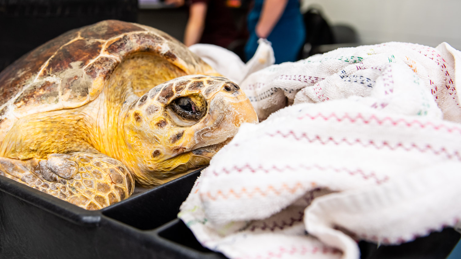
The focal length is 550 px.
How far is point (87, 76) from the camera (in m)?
1.23
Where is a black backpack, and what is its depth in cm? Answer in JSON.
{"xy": [315, 32], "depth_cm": 293.4}
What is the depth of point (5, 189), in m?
1.05
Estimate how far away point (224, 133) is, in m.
1.14
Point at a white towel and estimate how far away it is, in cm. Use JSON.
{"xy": [233, 60], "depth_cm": 143.1}
